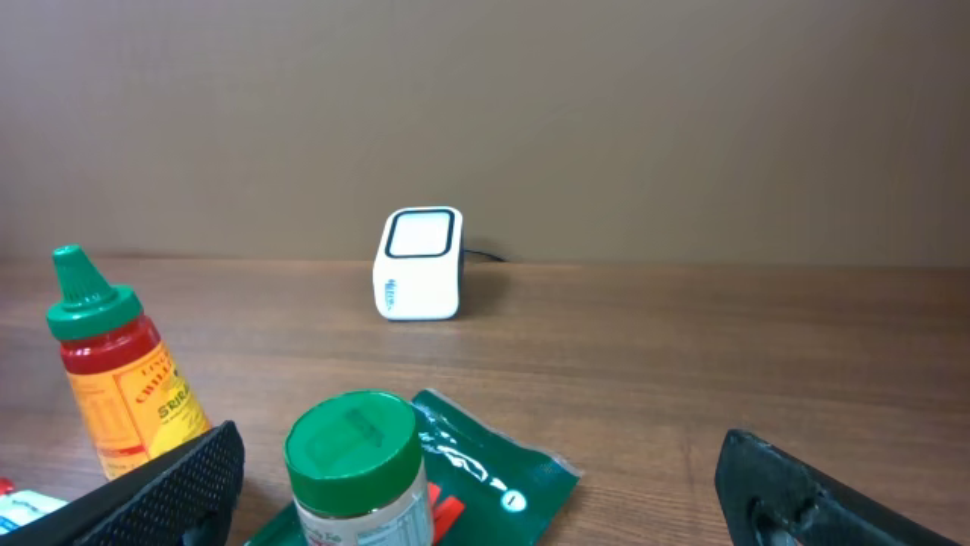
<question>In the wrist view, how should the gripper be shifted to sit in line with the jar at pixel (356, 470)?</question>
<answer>left: 5.6 cm and down: 10.1 cm</answer>
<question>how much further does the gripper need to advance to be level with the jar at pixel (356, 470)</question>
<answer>9.0 cm</answer>
